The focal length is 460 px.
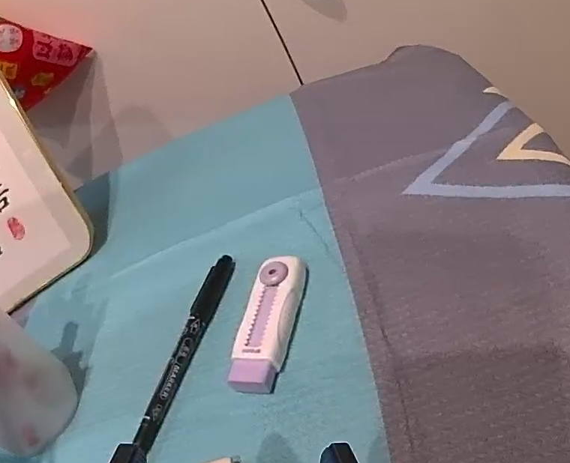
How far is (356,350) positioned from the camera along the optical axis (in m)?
0.210

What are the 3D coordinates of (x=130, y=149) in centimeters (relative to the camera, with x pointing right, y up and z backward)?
(-23.1, 13.4, -68.0)

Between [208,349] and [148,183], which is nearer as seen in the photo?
[208,349]

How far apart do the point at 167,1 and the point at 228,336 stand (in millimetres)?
481

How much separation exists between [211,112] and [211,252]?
0.397 meters

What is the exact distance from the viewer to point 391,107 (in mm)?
360

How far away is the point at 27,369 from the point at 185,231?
6.03 inches

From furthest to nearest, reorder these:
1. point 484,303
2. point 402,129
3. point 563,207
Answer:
point 402,129
point 563,207
point 484,303

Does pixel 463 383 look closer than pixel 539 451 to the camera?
No

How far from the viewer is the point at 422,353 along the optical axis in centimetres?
19.5

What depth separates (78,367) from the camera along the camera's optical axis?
0.894 feet

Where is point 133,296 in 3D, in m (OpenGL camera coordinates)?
(-0.104, -0.043, -0.304)

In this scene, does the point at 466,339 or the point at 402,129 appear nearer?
the point at 466,339

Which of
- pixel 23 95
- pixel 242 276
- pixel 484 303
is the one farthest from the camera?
pixel 23 95

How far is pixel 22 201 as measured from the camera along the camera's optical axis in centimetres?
34.5

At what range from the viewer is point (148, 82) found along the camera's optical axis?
24.02 inches

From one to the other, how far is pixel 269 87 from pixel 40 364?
497mm

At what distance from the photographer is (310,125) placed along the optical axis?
38.1cm

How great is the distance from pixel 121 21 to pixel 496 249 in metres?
0.542

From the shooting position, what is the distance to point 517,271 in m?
0.208

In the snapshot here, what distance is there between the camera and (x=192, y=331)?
0.812 ft

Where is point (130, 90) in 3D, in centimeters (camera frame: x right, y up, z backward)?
(-21.0, 21.0, -61.5)

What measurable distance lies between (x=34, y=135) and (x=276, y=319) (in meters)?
0.265
